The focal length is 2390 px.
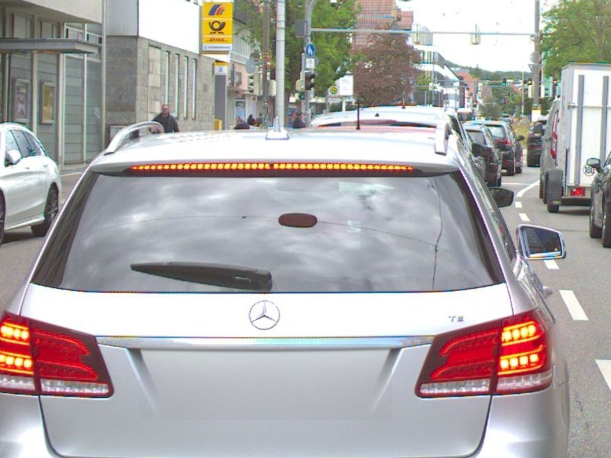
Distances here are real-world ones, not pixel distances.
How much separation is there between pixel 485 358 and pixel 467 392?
0.11 m

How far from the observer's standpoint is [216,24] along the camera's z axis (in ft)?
257

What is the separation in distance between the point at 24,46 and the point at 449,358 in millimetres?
42670

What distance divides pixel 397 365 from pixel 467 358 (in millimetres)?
218

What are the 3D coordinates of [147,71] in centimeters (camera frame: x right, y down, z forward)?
(-431, -428, 6556)

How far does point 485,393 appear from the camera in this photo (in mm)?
6837

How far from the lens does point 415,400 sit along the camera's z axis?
6.76 metres

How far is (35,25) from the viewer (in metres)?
52.8

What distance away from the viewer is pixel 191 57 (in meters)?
72.3

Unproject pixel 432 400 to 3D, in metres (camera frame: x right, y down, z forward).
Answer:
(0.36, 0.48, 6.76)

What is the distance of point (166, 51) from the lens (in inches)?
2630

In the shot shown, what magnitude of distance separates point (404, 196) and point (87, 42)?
5305cm

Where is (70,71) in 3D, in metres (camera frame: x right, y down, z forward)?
(-5.57, -3.73, 57.08)

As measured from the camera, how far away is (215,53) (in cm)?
7872

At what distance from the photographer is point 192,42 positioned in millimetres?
71949

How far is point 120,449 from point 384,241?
37.4 inches

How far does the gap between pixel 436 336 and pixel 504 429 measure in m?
0.33

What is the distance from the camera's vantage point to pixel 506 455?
6.81 metres
